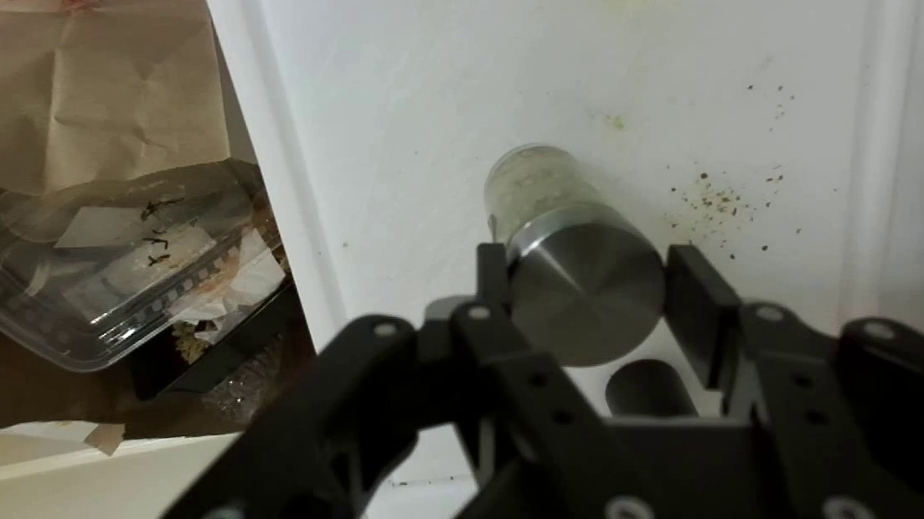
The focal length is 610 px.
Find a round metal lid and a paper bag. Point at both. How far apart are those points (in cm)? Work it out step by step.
Round metal lid: at (588, 274), depth ≈ 16.0 cm
Paper bag: at (78, 84), depth ≈ 43.5 cm
Gap across the image ≈ 32.8 cm
Depth gap = 43.5 - 16.0 = 27.5 cm
Total distance = sqrt(gap across the image^2 + depth gap^2) = sqrt(32.8^2 + 27.5^2) = 42.8 cm
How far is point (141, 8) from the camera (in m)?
0.543
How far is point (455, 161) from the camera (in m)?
0.272
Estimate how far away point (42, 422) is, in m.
0.447
